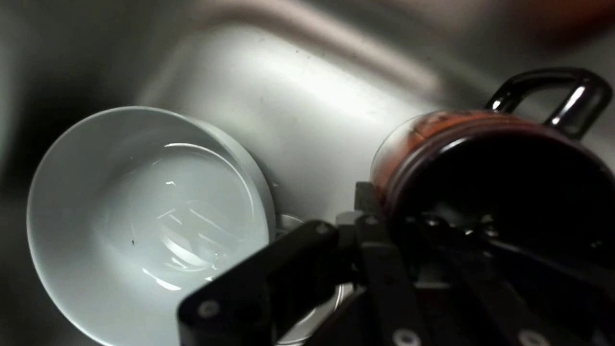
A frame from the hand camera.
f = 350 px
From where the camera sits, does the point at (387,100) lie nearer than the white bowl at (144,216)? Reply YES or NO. YES
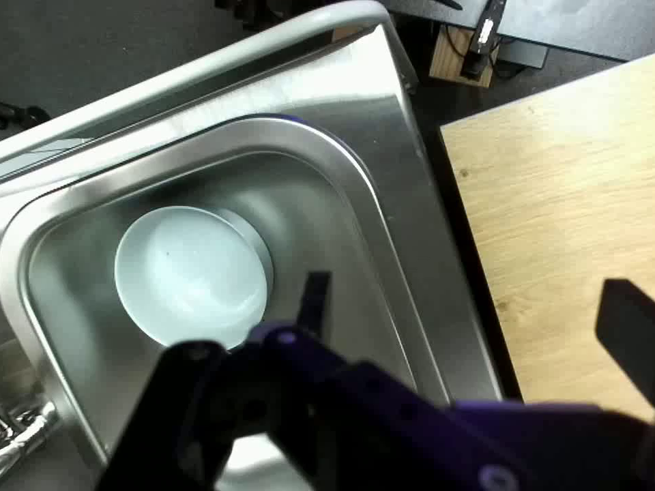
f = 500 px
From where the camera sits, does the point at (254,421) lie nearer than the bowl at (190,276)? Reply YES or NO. YES
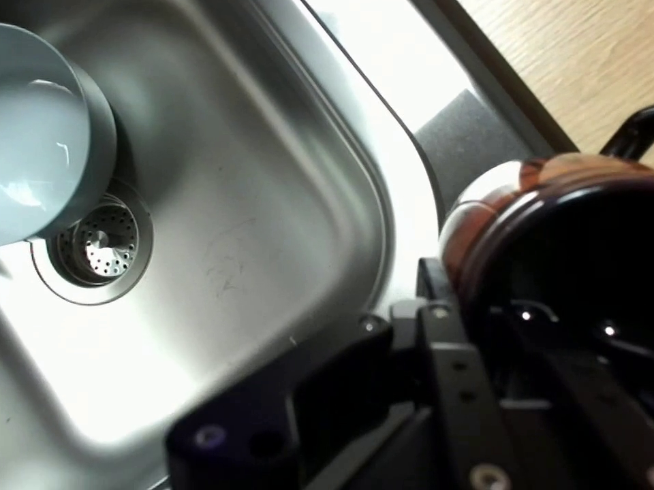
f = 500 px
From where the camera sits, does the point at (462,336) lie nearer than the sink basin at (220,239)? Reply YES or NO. YES
